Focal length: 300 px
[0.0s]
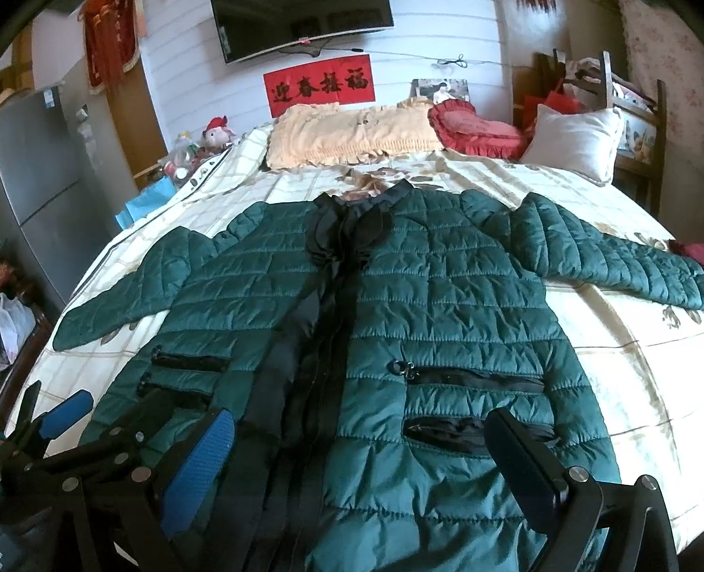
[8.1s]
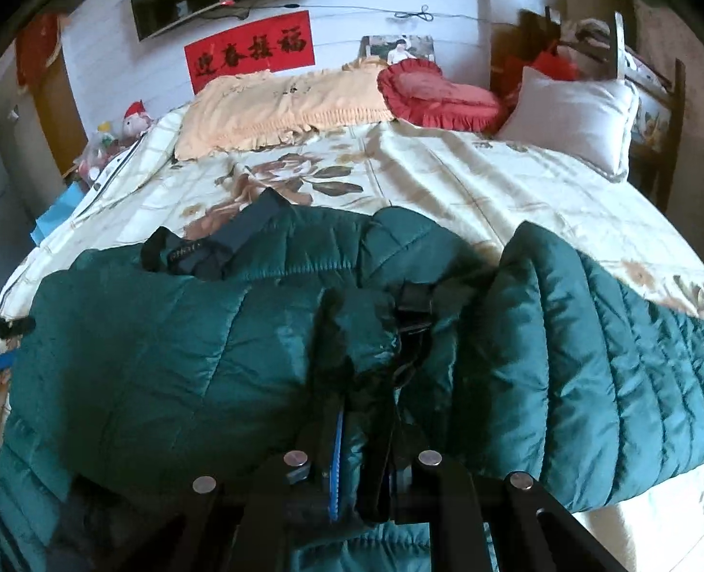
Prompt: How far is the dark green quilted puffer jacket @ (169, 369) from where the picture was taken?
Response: 12.7 centimetres.

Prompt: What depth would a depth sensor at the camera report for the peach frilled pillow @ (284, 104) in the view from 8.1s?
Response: 72.0 centimetres.

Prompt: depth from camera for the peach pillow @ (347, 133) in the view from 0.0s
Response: 101.1 centimetres.

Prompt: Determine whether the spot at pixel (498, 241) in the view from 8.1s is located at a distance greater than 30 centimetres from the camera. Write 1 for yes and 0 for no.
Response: 0

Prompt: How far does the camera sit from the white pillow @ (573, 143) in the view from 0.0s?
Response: 66.3 centimetres.

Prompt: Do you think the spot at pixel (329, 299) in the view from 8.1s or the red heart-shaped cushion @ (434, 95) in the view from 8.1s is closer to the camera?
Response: The spot at pixel (329, 299) in the view from 8.1s.

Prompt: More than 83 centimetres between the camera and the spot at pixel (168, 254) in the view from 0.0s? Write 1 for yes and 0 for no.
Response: 0

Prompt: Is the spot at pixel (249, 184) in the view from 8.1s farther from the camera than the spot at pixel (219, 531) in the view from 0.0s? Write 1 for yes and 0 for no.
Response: 1

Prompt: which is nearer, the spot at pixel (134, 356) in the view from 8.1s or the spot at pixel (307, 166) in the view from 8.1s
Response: The spot at pixel (134, 356) in the view from 8.1s.

